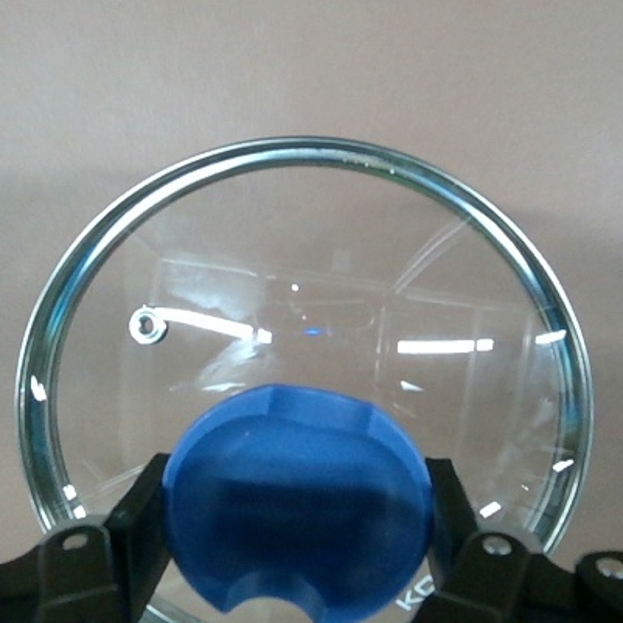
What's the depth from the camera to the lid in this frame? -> 32 cm
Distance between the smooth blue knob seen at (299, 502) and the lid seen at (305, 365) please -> 18 cm
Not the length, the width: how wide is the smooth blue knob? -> 6 cm
